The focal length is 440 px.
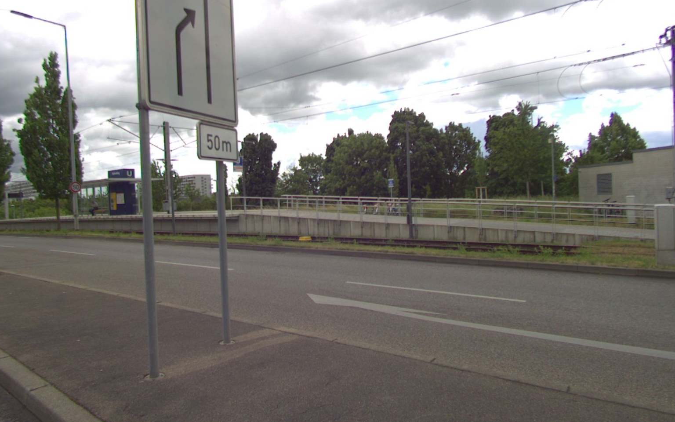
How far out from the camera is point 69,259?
1230 centimetres

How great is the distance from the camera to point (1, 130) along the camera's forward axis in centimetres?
3140

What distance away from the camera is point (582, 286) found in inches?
300

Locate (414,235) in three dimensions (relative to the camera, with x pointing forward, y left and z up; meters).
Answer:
(18.33, -3.11, -0.96)

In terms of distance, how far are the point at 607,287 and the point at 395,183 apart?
104ft

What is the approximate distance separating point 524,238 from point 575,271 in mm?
7340

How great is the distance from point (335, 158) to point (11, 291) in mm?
38376

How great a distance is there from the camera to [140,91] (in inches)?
116

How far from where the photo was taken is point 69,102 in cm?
2261

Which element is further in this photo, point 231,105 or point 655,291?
point 655,291

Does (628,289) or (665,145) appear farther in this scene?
(665,145)

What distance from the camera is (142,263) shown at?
11.1m

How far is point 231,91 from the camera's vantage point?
4.25m

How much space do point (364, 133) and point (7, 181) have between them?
3405 centimetres

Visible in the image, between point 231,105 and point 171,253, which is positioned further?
point 171,253

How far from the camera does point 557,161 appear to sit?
3022 centimetres

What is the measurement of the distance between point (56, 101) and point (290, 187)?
2354 cm

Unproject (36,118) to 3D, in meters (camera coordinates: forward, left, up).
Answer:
(24.80, 18.10, 5.43)

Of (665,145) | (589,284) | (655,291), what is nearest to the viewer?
(655,291)

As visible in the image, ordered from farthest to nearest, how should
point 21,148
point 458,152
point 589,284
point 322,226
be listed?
point 458,152, point 21,148, point 322,226, point 589,284

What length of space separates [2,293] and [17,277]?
78.3 inches

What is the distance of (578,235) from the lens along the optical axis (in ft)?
50.2

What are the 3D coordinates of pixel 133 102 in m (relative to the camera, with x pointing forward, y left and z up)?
(3.16, 1.53, 0.80)
